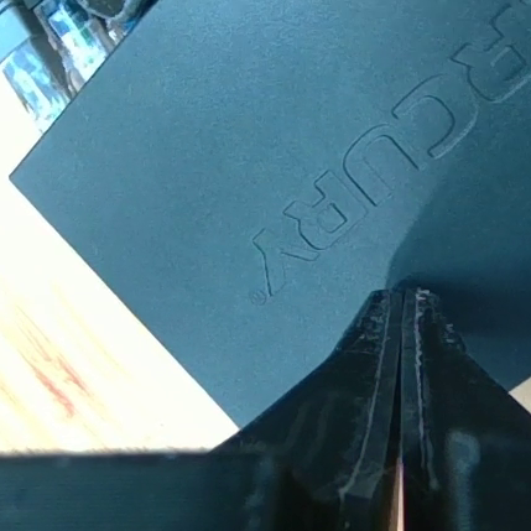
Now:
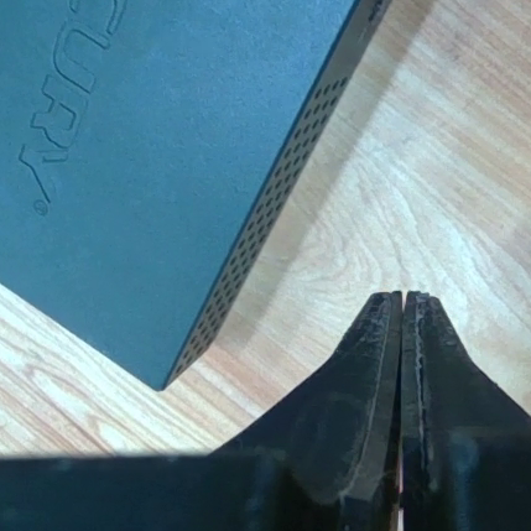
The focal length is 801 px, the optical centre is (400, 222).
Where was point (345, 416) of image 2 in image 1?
on the gripper
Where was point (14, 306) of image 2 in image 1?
[153, 369]
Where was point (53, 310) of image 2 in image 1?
hidden
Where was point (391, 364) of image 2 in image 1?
on the gripper
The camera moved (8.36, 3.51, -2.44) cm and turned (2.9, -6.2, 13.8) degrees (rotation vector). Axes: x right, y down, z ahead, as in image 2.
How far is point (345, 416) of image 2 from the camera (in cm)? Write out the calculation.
In image 1: it moves with the camera, so can't triangulate
Estimated depth ≈ 8.9 cm
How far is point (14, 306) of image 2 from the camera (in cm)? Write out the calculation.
In image 1: (153, 369)
Lens distortion: small
Corrected for the turn = (153, 369) rotated by (-2.9, 6.2, -13.8) degrees = (288, 451)
Shift in x = 288 - 14 = 274 px
Pixels from centre = 288 - 400 = -112 px
Depth = (focal length * move right - pixels from centre * move ahead) / shift = (801 * 8.36 - (-112) * (-2.44)) / 274 = (6696.36 - 273.28) / 274 = 6423.08 / 274 = 23.4 cm
